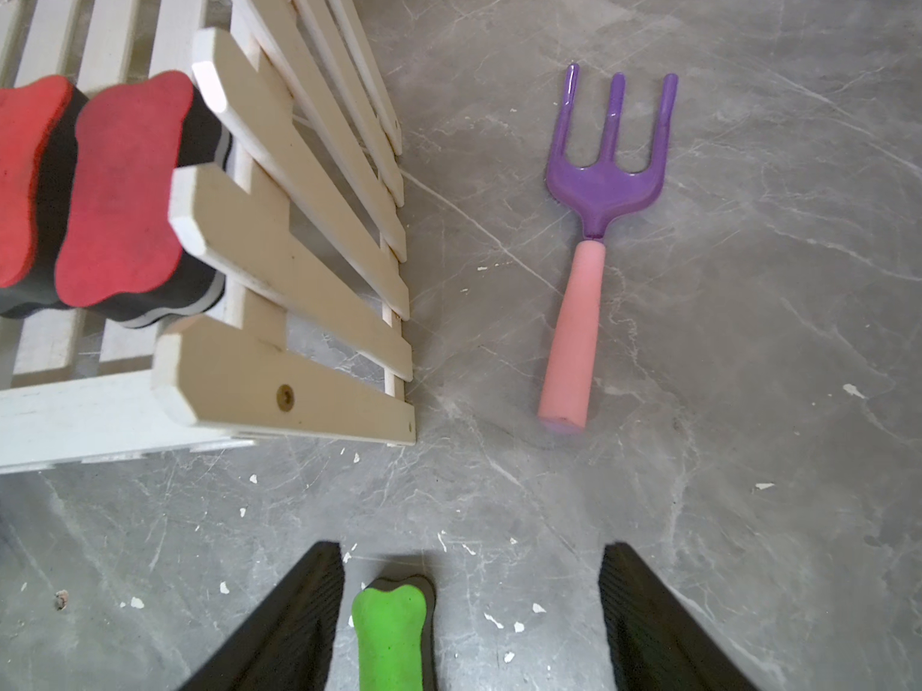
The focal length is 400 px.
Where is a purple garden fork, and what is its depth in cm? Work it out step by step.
Position in the image: (601, 192)
Edges: (568, 432), (619, 73)
Size in the image = √((619 - 568)² + (432 - 73)²) = 363 px
Real size ≈ 21.3 cm
Depth = focal length · real size / size in the image = 400 · 21.3 / 363 = 23.5 cm
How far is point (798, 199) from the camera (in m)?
0.243
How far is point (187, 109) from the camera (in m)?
0.122
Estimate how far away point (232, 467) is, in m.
0.248
